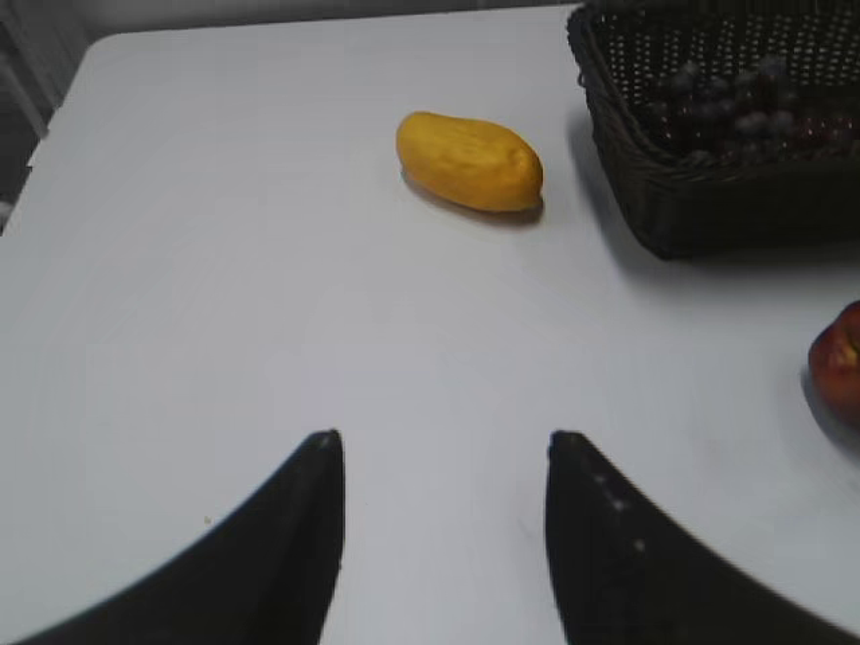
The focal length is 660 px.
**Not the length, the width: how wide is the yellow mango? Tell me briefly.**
Something like 6.6 cm.

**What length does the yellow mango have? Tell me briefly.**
Roughly 10.9 cm.

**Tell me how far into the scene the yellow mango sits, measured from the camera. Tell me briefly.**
I'd estimate 46.1 cm.

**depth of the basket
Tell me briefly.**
Close to 41.3 cm.

